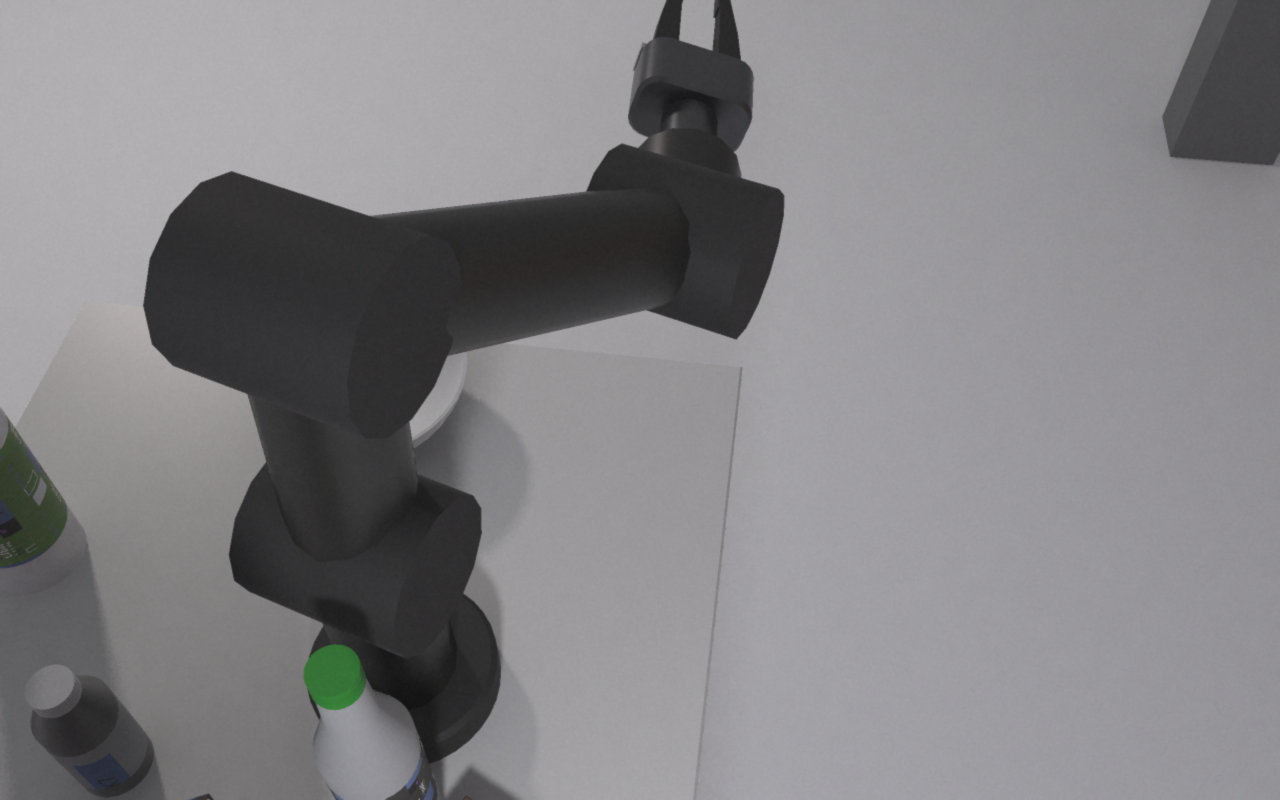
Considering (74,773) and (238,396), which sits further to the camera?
(238,396)

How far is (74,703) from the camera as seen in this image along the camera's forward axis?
0.768m

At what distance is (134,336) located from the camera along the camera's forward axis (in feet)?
3.612

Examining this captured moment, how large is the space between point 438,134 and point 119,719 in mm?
1636

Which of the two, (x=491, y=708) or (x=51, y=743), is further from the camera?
(x=491, y=708)

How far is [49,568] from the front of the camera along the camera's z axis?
3.053ft

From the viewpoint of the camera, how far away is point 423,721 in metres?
0.840

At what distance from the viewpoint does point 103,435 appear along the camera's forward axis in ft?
3.391

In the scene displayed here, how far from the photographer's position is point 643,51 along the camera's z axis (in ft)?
2.986

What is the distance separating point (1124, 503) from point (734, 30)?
1.110m

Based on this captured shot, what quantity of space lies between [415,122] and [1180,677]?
1595 millimetres

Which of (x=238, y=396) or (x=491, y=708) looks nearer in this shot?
(x=491, y=708)

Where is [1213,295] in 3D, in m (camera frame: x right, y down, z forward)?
(0.947, -0.172, 2.024)

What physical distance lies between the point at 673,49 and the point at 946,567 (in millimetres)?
1033

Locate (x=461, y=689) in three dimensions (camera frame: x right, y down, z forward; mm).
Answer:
(-124, 202, 854)

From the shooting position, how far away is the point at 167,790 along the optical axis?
0.847 m

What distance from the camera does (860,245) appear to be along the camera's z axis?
2099 millimetres
